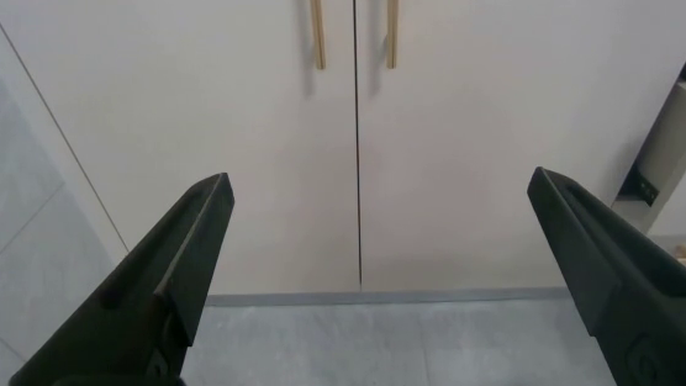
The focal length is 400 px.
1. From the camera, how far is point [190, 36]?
Roughly 47.4 cm.
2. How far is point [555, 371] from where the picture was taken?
Its depth is about 73.9 cm.
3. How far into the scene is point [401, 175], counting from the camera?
Around 60.4 cm.
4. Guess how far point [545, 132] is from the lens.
I'd say 55.5 cm.
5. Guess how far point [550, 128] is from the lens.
55.1 cm or so.
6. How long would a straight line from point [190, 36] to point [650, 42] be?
About 55.7 cm.
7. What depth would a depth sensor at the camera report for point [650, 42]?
Point [650, 42] sits about 47.4 cm away.
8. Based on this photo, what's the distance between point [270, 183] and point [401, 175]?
Looks like 20.0 cm.
